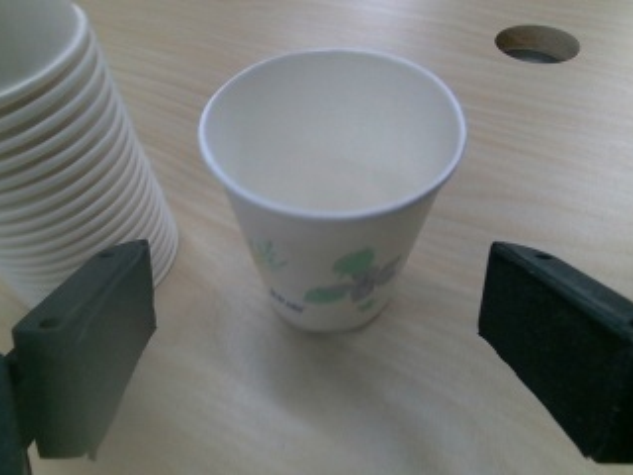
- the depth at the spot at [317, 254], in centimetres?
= 11.7
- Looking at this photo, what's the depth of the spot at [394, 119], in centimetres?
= 14.8
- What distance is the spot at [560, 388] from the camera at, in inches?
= 3.1
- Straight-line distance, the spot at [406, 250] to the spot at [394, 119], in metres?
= 0.046
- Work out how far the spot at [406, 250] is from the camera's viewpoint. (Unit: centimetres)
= 13.3
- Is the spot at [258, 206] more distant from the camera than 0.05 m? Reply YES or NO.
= YES.
